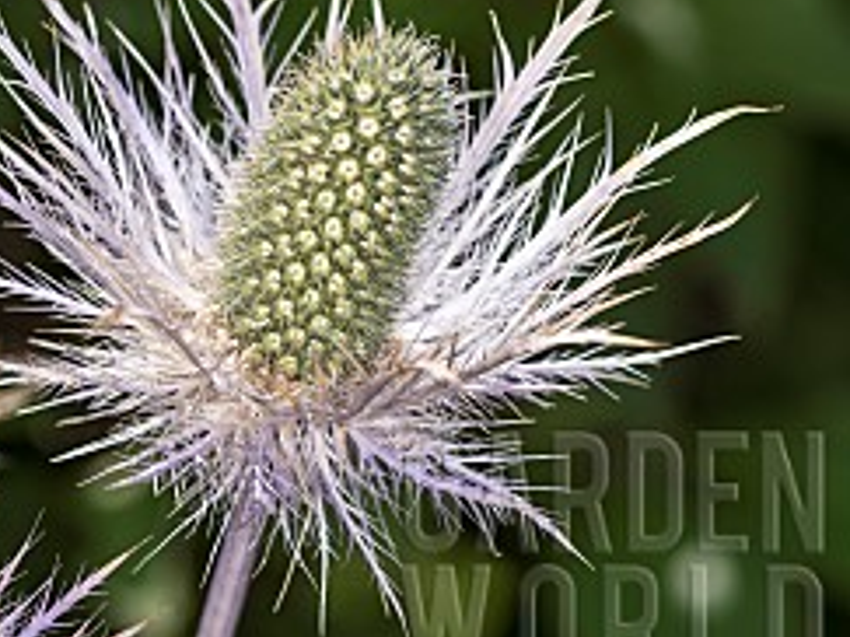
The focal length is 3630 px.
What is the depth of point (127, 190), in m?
0.399
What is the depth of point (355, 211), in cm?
38.0
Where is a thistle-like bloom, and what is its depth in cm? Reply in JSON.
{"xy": [313, 253], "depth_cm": 38.1}
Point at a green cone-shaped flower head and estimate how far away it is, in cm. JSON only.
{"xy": [334, 208], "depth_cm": 38.0}
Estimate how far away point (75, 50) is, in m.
0.384
